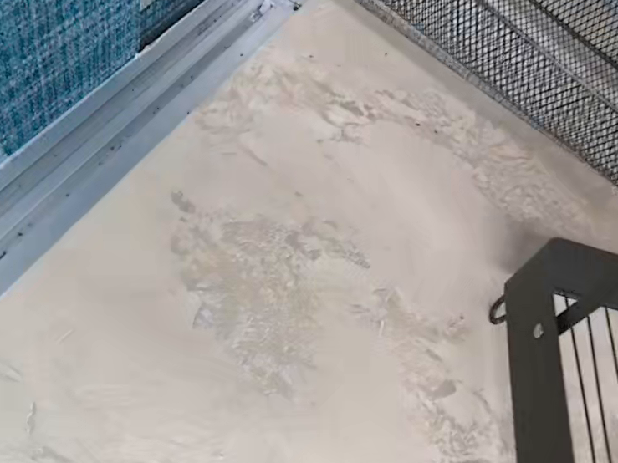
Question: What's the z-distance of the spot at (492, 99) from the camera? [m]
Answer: Roughly 0.514m.

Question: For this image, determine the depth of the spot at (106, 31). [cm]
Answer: Roughly 44.8cm.

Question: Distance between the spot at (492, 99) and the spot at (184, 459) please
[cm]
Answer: Roughly 39.3cm.

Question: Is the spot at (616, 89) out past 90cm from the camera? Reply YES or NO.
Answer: NO.

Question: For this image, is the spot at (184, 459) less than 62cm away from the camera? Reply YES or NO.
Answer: YES.

